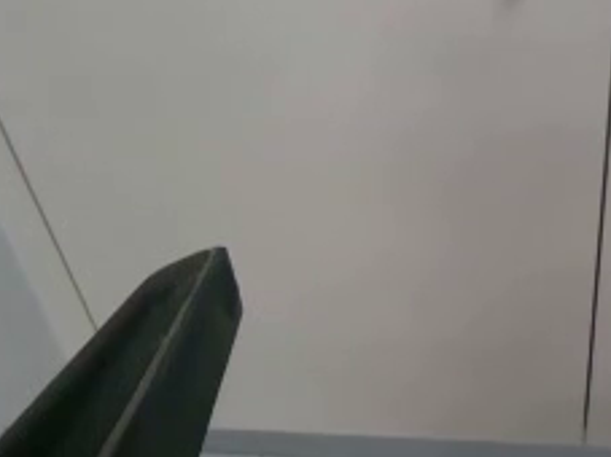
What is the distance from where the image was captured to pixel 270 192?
0.612m

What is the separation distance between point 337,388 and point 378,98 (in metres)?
0.289

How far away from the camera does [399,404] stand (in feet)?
2.421

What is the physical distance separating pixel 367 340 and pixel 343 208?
0.133 m

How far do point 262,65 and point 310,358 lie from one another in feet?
0.869

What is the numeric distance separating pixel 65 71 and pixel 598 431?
48.9 centimetres

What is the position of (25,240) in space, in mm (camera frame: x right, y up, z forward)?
(-197, -11, 689)

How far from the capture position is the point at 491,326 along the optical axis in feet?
2.151

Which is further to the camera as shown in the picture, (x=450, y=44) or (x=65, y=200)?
(x=65, y=200)

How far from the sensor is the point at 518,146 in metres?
0.544

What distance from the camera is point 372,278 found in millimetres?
646

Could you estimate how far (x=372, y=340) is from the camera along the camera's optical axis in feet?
2.265

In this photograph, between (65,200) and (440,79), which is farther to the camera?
(65,200)

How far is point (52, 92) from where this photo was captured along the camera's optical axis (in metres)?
0.596

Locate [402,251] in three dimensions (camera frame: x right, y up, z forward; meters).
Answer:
(0.068, -0.016, 0.622)

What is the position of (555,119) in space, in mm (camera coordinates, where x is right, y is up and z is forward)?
(152, 68, 525)

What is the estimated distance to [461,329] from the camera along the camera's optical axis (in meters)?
0.662

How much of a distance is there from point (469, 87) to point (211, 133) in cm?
17.0

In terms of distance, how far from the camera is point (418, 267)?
629mm

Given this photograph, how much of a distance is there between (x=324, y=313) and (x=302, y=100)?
18.8 cm
